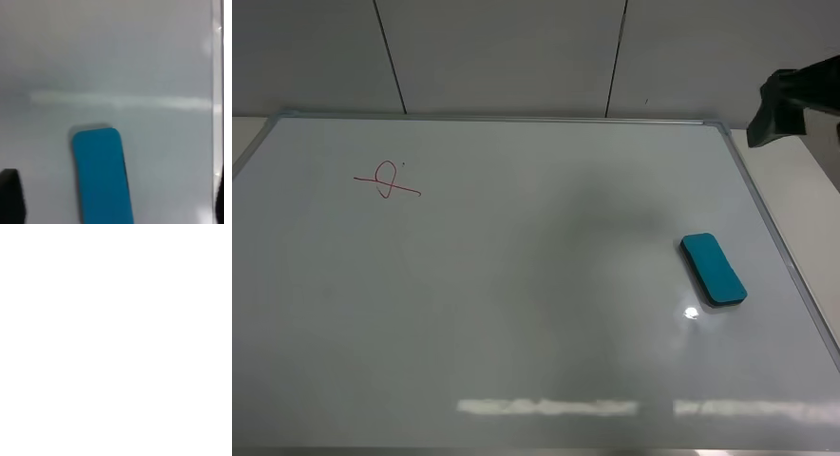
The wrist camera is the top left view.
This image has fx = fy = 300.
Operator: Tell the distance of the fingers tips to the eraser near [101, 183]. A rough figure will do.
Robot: About 19 centimeters from the eraser near [101, 183].
